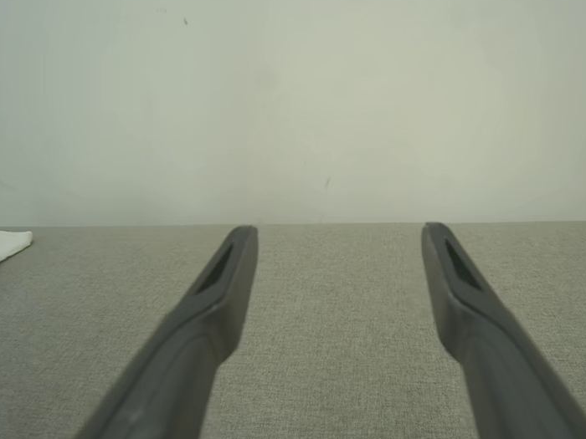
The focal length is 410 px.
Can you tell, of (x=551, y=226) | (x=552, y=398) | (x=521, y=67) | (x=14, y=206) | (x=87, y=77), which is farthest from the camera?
(x=14, y=206)

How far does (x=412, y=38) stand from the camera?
501 millimetres

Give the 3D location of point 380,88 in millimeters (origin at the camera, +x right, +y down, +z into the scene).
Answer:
(118, -178, 536)

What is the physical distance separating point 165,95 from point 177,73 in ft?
0.126

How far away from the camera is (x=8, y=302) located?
0.390 meters

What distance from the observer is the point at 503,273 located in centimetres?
34.2

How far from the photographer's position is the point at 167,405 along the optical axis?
6.9 cm

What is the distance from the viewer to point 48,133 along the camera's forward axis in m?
0.674

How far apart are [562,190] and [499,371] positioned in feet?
1.936

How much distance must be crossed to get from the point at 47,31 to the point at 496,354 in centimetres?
72.2

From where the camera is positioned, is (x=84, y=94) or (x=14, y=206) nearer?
(x=84, y=94)

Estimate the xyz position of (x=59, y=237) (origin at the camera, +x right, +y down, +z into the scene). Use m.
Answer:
(-0.274, 0.020, 0.527)

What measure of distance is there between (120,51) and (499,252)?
560mm

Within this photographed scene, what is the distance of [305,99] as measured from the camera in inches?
22.28

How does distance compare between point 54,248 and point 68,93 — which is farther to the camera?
point 68,93

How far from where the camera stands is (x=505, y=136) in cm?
52.5

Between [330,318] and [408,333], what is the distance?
0.060 metres

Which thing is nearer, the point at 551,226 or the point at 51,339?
the point at 51,339

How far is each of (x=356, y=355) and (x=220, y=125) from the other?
0.426 metres

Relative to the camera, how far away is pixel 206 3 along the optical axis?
0.543 metres

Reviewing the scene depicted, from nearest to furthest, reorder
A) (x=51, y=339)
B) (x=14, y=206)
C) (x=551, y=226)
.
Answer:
(x=51, y=339) → (x=551, y=226) → (x=14, y=206)

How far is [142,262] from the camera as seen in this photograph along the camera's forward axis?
1.406 feet

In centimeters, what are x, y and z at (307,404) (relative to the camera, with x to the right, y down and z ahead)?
(0.9, 11.2, 25.5)
